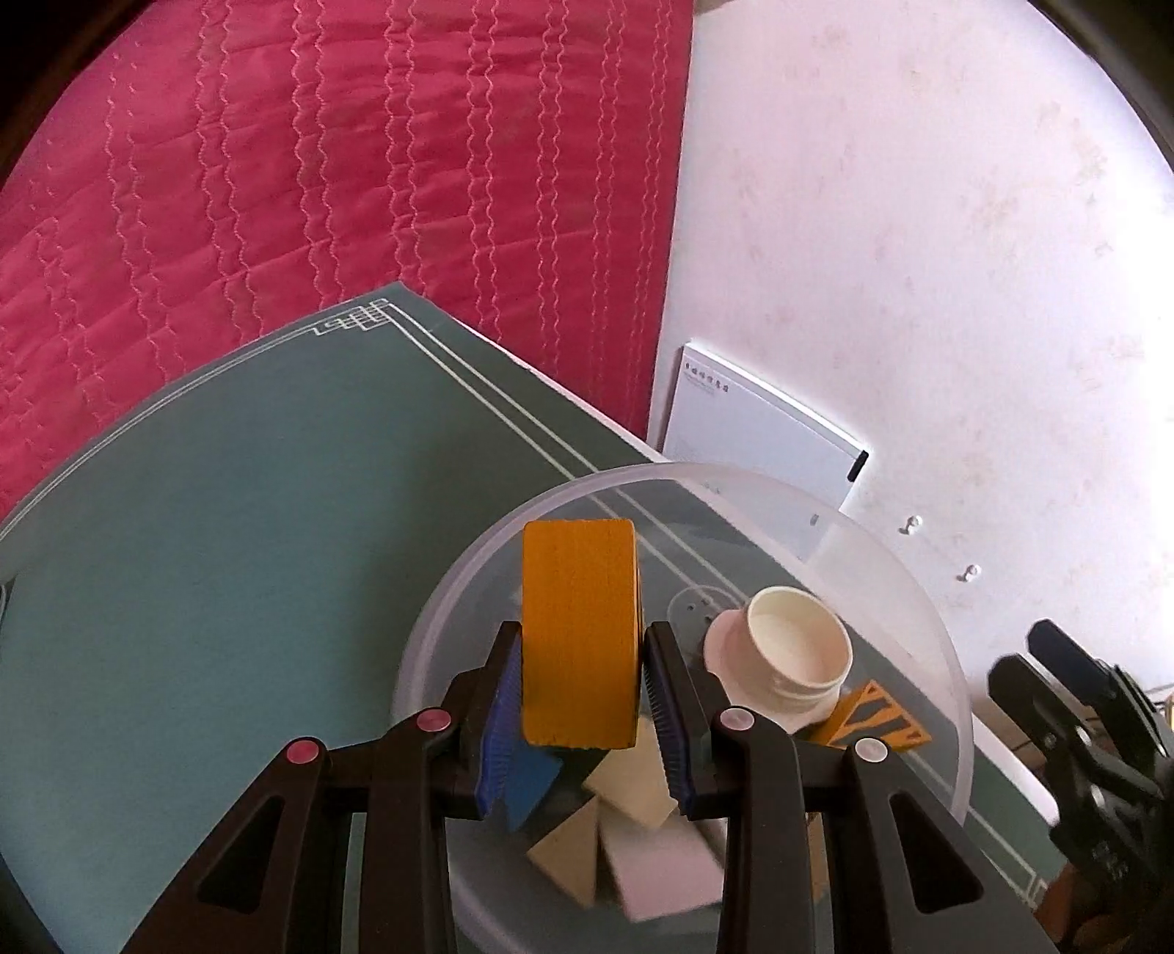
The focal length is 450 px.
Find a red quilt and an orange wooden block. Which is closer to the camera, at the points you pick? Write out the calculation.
Red quilt: pixel (295, 203), depth ≈ 30.1 cm
Orange wooden block: pixel (580, 571), depth ≈ 11.0 cm
Comparison: 11.0 < 30.1
Closer to the camera: orange wooden block
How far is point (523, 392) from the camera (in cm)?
29.3
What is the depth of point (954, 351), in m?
0.446
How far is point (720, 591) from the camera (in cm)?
20.0
